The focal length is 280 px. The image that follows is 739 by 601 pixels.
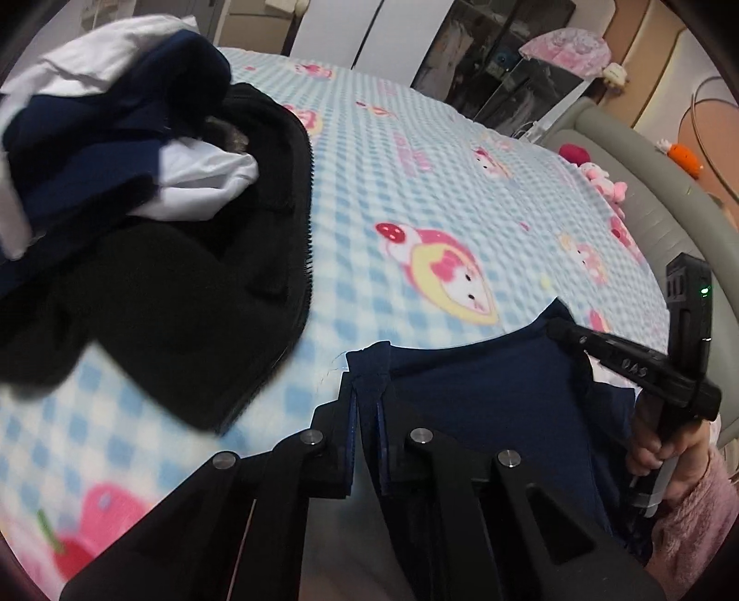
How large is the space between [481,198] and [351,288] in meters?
0.363

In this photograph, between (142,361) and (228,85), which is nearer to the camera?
(142,361)

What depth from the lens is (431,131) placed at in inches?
23.64

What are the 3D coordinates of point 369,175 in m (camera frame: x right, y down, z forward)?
(0.009, -0.167, 0.334)

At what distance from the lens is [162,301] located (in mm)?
103

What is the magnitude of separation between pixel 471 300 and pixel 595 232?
649mm

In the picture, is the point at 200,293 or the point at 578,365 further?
the point at 578,365

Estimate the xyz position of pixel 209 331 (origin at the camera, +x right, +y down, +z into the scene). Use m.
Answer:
(-0.068, 0.011, 0.114)

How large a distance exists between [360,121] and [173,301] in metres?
0.537

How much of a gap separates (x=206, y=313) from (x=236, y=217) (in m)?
0.061

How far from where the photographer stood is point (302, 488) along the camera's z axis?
61 millimetres

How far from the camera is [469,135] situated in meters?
0.735

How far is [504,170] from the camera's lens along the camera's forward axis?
65.2 cm

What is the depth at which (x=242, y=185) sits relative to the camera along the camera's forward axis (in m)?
0.132

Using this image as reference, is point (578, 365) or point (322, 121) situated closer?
point (578, 365)

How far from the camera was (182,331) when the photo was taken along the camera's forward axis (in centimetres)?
10.8

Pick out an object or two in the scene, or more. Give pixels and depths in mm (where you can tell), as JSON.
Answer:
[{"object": "navy garment", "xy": [485, 393]}, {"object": "black zip jacket", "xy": [194, 296], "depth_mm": 111}, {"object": "grey padded headboard", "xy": [647, 184]}, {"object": "pink fluffy sleeve", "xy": [693, 522]}]

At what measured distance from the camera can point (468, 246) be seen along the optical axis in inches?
12.02
